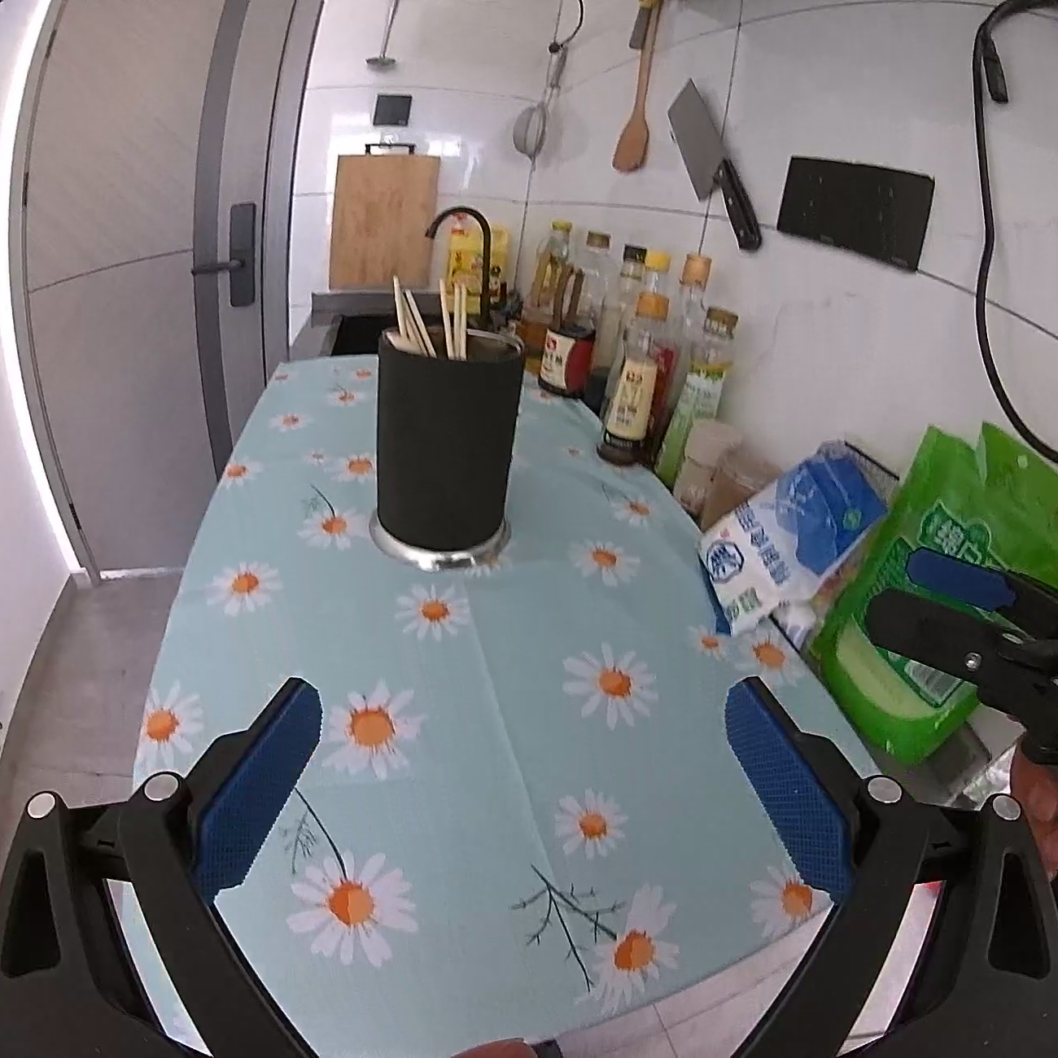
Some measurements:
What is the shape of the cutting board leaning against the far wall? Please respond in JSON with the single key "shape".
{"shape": "rectangular"}

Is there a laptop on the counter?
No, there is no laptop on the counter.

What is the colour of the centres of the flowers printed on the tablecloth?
The centres of the printed flowers are orange.

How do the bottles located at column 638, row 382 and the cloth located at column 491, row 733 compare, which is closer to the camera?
The cloth

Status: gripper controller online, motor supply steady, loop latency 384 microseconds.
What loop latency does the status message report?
The status message reports a loop latency of 384 microseconds.

